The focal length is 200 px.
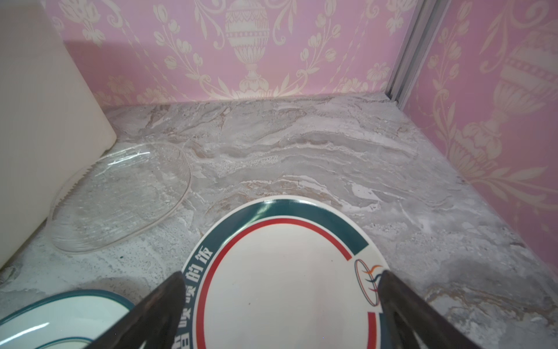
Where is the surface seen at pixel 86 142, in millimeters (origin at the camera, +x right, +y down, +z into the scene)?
(-274, -36, 276)

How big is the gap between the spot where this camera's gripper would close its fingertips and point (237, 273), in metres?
0.104

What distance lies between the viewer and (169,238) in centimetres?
21.1

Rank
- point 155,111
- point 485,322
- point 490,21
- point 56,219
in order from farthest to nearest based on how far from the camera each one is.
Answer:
point 155,111
point 490,21
point 56,219
point 485,322

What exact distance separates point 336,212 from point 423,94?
0.350 metres

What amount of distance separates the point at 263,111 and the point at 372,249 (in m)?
0.289

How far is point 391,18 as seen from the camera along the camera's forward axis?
368 mm

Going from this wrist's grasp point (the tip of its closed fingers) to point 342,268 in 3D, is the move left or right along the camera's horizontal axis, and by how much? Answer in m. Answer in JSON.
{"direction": "right", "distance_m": 0.058}

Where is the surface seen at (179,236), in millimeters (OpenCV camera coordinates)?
(-109, 67, 212)

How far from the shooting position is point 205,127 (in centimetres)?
34.7

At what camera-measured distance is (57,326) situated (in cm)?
15.6

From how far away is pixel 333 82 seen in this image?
0.442 m

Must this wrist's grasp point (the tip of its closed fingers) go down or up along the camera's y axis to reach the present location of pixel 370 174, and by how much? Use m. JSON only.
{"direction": "up", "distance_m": 0.045}

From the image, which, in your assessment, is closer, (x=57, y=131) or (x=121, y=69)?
(x=57, y=131)

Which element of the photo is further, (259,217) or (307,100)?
(307,100)

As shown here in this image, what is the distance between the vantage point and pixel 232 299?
0.171m

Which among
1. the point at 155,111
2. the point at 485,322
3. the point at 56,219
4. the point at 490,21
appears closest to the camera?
the point at 485,322

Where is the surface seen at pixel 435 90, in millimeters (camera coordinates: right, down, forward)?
(292, -141, 369)

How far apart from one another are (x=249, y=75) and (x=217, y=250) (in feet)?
1.132

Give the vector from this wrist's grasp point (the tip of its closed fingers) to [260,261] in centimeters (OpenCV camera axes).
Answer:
(-1.8, 3.2, 9.5)

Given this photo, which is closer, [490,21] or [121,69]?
[490,21]

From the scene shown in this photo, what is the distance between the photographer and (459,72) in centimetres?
32.0

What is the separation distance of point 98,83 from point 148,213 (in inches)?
13.79

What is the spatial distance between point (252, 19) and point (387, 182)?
34.3 cm

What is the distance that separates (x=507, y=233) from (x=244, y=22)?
18.20 inches

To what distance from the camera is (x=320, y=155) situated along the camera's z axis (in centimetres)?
29.5

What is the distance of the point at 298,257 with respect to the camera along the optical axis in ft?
0.626
